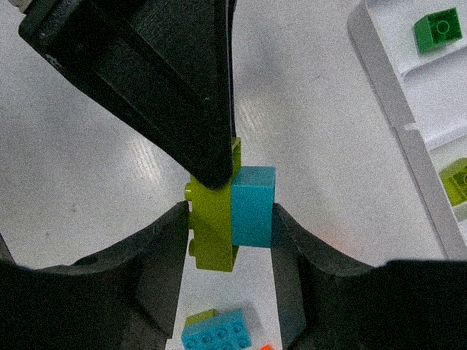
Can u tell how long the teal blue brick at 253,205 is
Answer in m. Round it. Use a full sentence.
A ruler laid along the teal blue brick at 253,205 would read about 0.04 m.
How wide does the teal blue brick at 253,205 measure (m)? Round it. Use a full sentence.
The teal blue brick at 253,205 is approximately 0.02 m in width.
